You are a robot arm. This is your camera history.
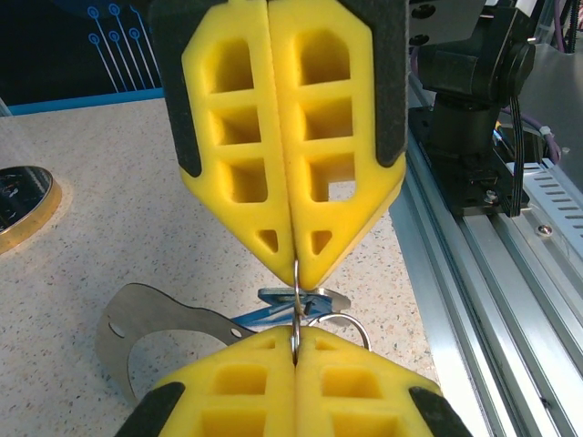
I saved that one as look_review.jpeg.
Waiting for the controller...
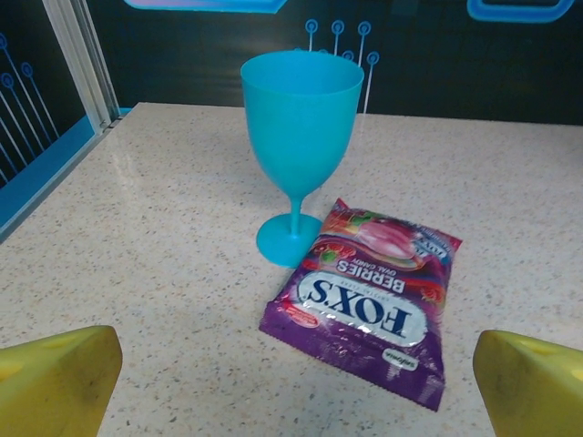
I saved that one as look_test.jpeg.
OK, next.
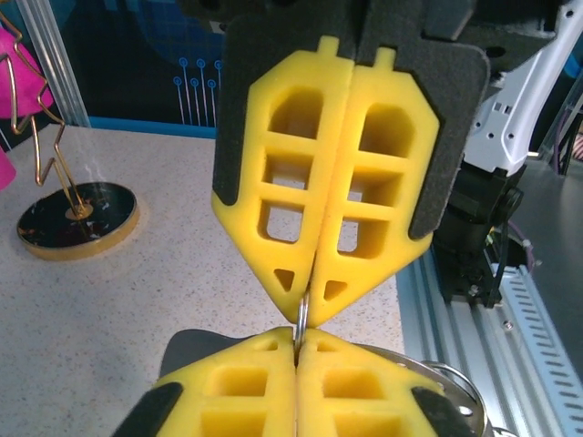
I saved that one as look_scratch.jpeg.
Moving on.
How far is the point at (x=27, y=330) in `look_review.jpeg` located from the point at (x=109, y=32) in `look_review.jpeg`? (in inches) 20.7 inches
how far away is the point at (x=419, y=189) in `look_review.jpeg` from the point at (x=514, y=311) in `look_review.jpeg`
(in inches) 6.0 inches
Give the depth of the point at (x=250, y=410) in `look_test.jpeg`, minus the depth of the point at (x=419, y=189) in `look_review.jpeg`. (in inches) -5.2 inches
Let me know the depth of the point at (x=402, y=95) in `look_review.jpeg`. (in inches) 2.6 inches
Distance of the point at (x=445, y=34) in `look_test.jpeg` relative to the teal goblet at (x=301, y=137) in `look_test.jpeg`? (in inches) 15.3 inches
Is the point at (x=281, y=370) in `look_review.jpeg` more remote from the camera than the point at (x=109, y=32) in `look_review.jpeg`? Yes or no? No
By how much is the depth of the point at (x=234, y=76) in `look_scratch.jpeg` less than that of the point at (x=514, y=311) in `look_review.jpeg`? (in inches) 7.2 inches
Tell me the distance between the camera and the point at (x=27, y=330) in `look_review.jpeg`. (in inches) 11.4 inches
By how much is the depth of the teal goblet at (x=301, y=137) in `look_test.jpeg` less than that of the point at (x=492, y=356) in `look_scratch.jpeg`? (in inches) 5.6 inches
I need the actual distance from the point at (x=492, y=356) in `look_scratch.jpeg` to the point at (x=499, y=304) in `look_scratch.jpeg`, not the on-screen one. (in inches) 3.1 inches
